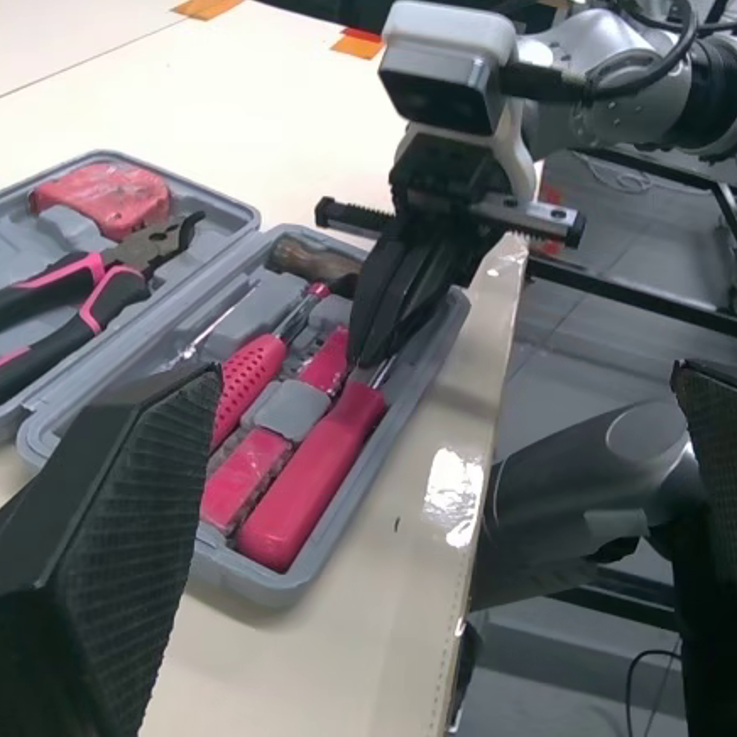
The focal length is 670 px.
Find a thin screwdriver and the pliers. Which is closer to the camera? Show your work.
Thin screwdriver: at (276, 533), depth ≈ 22.6 cm
Pliers: at (114, 276), depth ≈ 31.1 cm
Depths: 22.6 < 31.1
Closer: thin screwdriver
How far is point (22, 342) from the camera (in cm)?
27.7
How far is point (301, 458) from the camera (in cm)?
25.0
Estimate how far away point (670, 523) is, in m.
0.392
